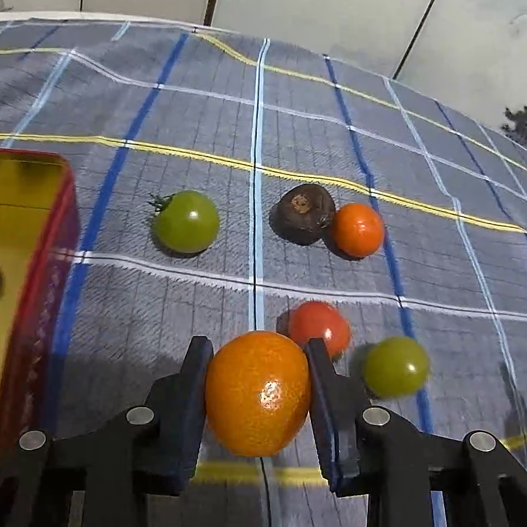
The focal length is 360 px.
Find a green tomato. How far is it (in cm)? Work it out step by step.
Position in the image: (187, 217)
Opposite edges: (154, 232), (217, 213)
Size in the image = sqrt((217 - 154)^2 + (232 - 213)^2) = 66 px
Actual size ≈ 3.8 cm
Distance = focal length * actual size / size in the image = 360 * 3.8 / 66 = 20.7 cm
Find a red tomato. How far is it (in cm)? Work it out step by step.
Position in the image: (314, 318)
Opposite edges: (290, 316), (350, 338)
Size in the image = sqrt((350 - 290)^2 + (338 - 316)^2) = 64 px
Actual size ≈ 3.4 cm
Distance = focal length * actual size / size in the image = 360 * 3.4 / 64 = 19.1 cm
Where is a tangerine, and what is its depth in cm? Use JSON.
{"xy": [259, 376], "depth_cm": 9.1}
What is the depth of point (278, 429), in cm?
8.9
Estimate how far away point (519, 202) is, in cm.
39.8
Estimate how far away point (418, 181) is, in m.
0.34
